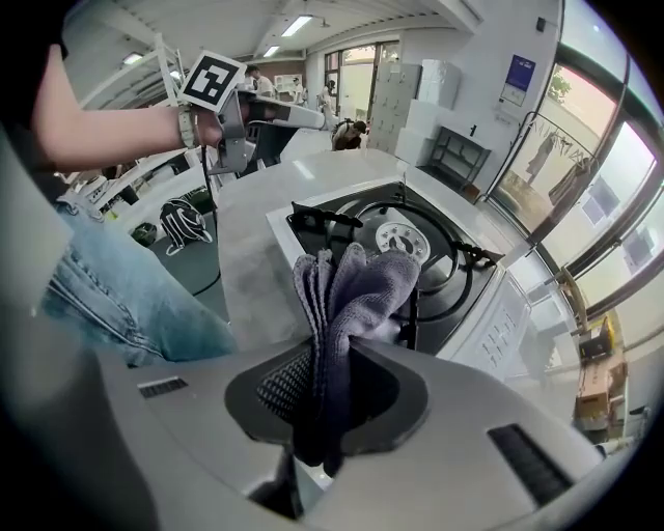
Between pixel (x=433, y=218) and pixel (x=250, y=218), which is further from where the shot was taken?
=> pixel (x=250, y=218)
What's the depth to pixel (x=351, y=218)? In mm, please. Roughly is fine. Spell it out.
=> one hundred seventy millimetres
Pixel (x=438, y=255) from pixel (x=250, y=218), distance? In mm, please. Roughly is fine. Spell it out.
=> three hundred forty-six millimetres
How far does the camera sit from pixel (x=258, y=204)? In mm, please. Roughly is fine. Spell it out.
=> three hundred thirty-six millimetres
How far are pixel (x=238, y=256) and pixel (x=258, y=204) from each other? In mm, please. Roughly is fine. Spell it out.
=> one hundred forty-eight millimetres
Please tell me the depth of pixel (x=438, y=255) as seen from the camera. In mm, please. Roughly is fine. Spell it out.
=> one hundred sixty-nine millimetres
How far away from the viewer does pixel (x=232, y=299) sit? In mm, please. Roughly is fine. Spell it out.
=> two hundred fourteen millimetres
